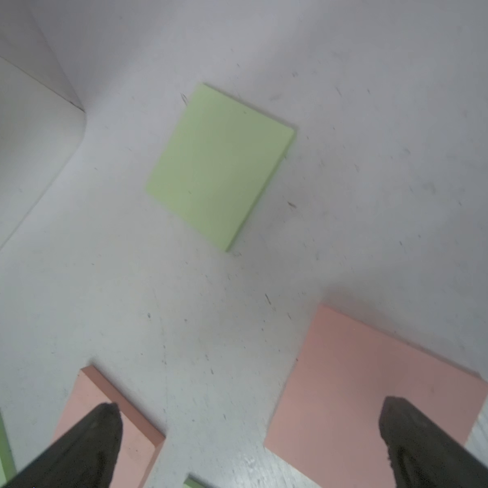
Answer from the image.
the pink note at <372, 380> offset from gripper (L/R):
0.066 metres to the right.
forward gap from fingertips along the approach axis to the pink note at <372, 380>:
0.031 metres.
